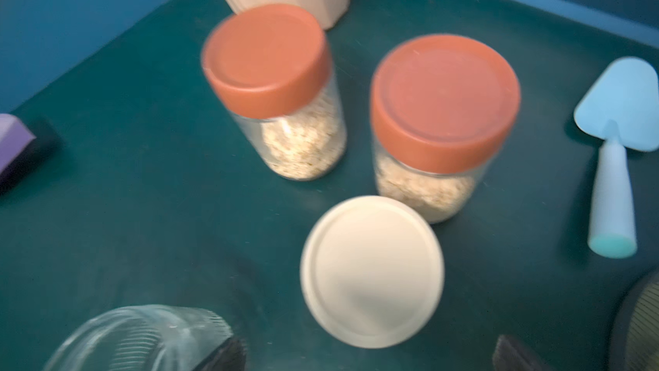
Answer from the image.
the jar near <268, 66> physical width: 3.0 in
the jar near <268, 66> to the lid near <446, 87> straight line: 4.2 in
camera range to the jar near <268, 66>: 6.3 in
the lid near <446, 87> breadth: 3.1 in
